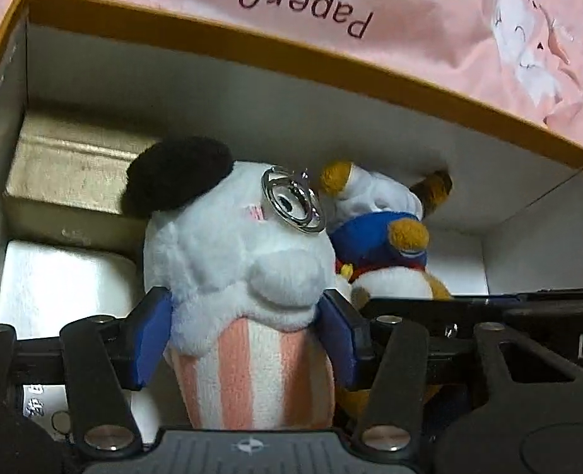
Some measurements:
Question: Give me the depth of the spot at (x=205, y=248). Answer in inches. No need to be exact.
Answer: 6

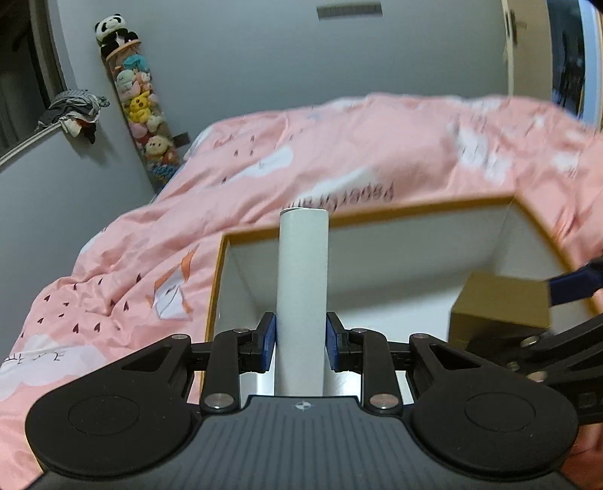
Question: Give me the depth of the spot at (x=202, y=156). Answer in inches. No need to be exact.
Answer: 24

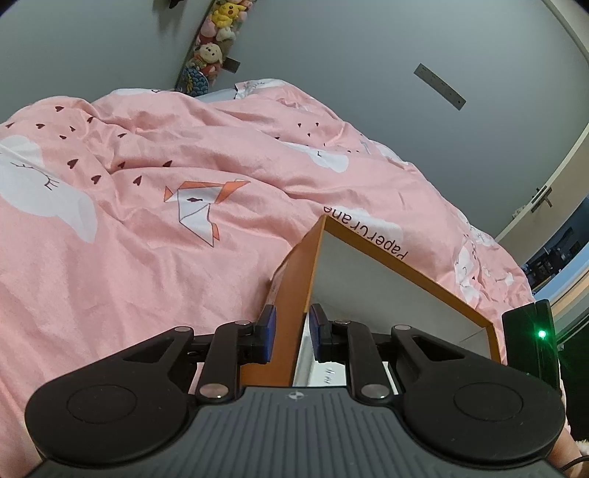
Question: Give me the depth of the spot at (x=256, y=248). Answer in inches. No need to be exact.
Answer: 12

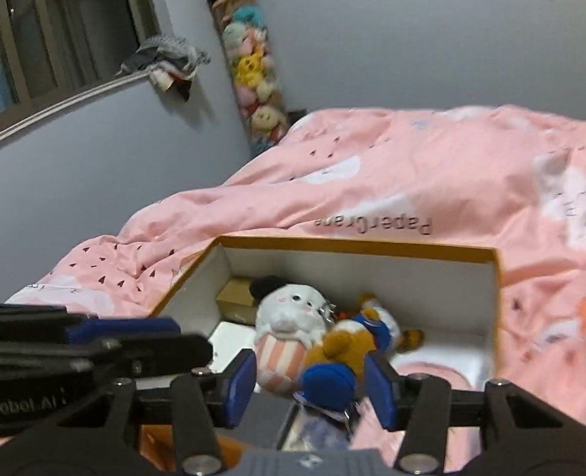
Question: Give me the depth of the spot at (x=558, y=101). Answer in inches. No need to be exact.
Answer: 55

